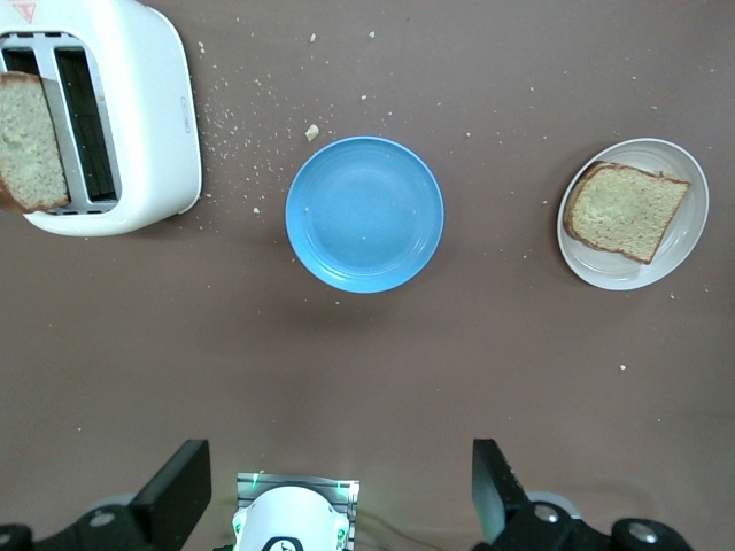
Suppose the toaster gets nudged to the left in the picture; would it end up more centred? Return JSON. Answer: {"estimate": "no"}
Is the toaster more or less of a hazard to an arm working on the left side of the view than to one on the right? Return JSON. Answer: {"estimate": "more"}
